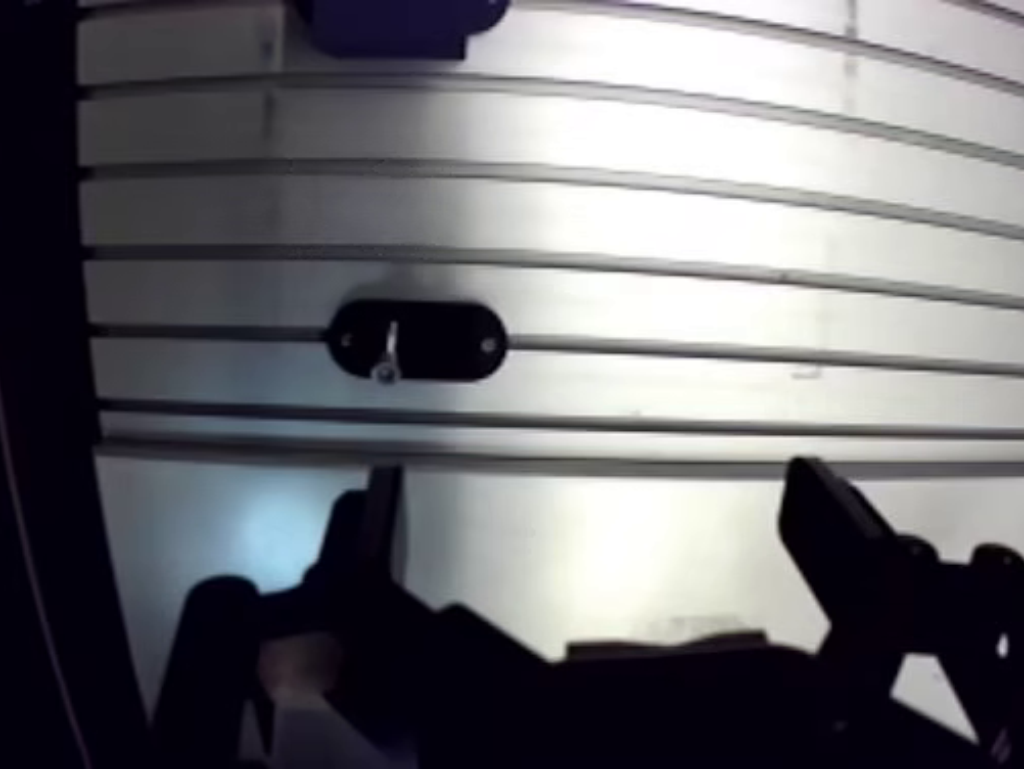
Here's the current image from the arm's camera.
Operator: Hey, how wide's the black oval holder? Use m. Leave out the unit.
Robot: 0.045
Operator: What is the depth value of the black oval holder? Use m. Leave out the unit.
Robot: 0.451
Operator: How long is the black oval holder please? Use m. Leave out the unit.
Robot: 0.107
